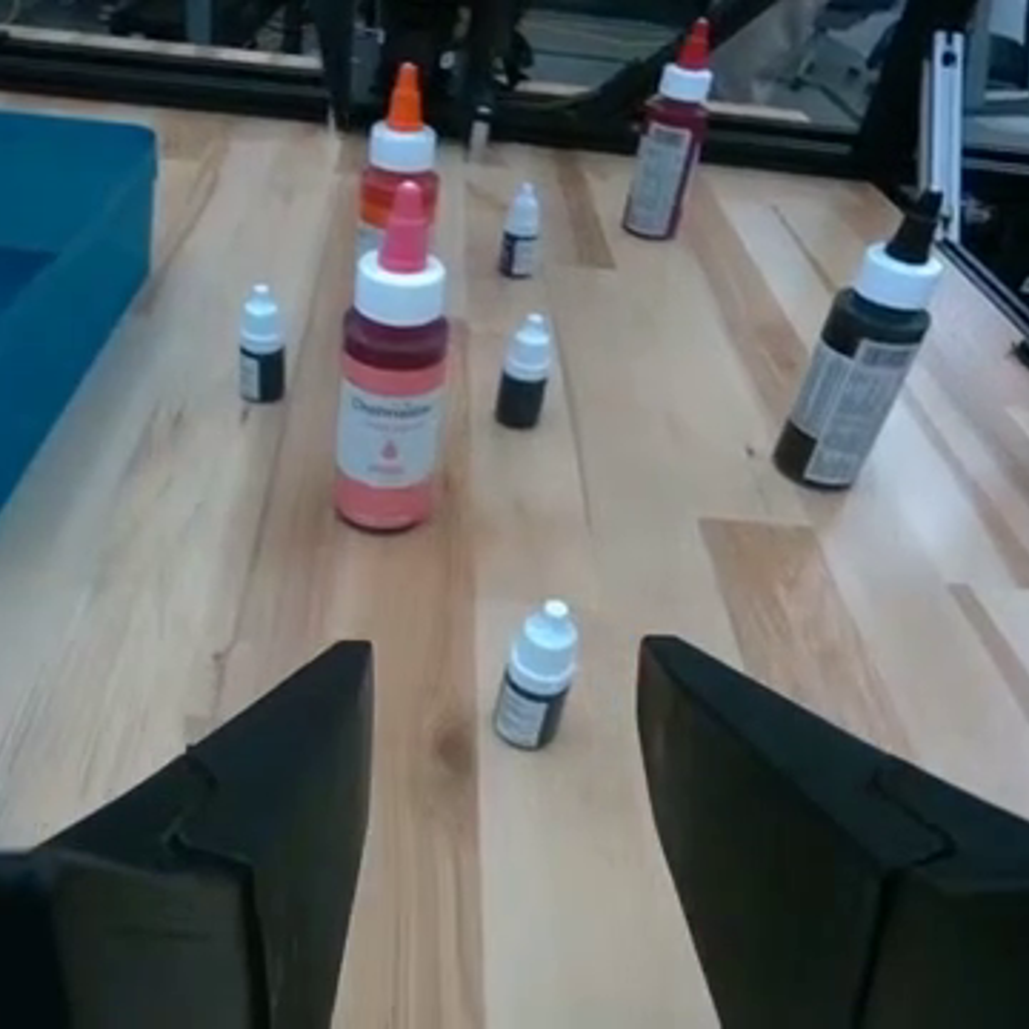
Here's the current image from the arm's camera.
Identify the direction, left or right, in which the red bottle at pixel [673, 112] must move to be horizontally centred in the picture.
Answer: Left.
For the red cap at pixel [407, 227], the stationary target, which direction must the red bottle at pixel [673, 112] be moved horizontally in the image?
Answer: Left.
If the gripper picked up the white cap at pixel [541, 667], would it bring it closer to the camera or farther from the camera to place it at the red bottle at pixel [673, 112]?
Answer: Farther.
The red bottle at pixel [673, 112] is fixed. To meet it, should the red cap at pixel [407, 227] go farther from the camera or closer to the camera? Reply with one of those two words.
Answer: Farther.
